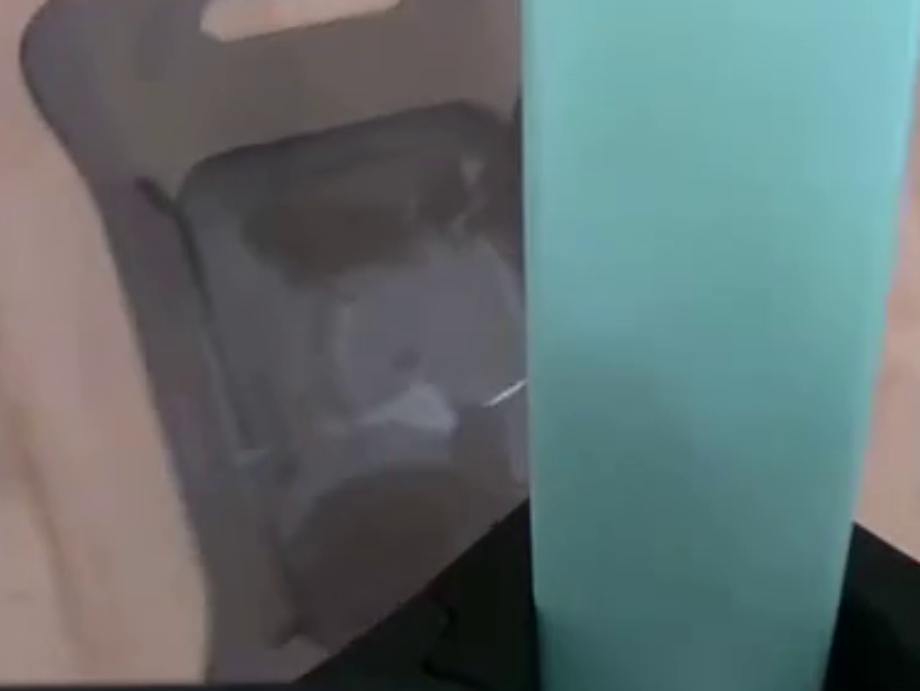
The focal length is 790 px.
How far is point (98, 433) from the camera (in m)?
0.252
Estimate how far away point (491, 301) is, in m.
0.281
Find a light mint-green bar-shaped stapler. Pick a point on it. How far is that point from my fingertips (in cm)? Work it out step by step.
Where the fingertips would meet: pixel (655, 521), depth ≈ 10.9 cm
Light mint-green bar-shaped stapler: pixel (718, 64), depth ≈ 5.6 cm
Ahead = object depth − fingertip depth = 5.6 − 10.9 = -5.3 cm
Right of the fingertips ≈ -0.1 cm
Down from the fingertips ≈ -4.1 cm
Total distance = √(ahead² + right² + down²) = √((-5.3)² + (-0.1)² + (-4.1)²) = 6.7 cm
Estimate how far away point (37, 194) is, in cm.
25.8
